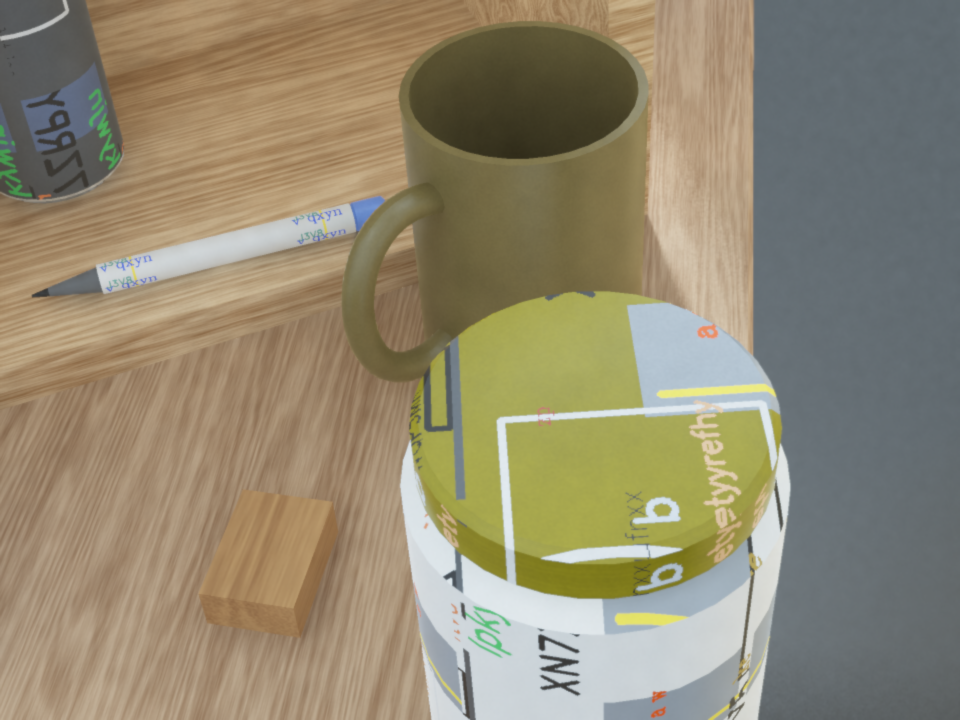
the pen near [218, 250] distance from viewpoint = 528 millimetres
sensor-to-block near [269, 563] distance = 442 millimetres
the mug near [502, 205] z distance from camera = 433 millimetres
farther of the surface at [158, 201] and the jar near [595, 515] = The surface at [158, 201]
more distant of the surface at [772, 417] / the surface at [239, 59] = The surface at [239, 59]
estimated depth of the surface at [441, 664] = 333 millimetres
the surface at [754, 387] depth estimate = 310 millimetres
